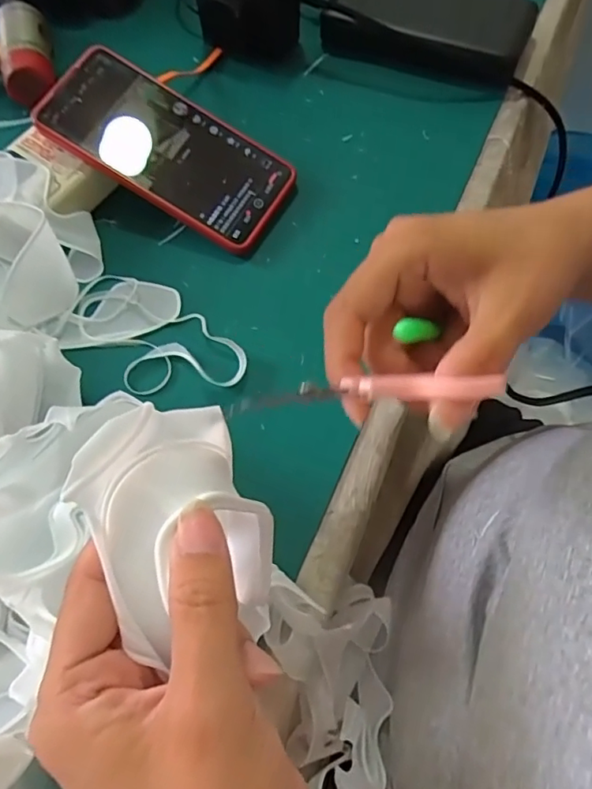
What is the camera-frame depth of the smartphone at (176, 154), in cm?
37.6
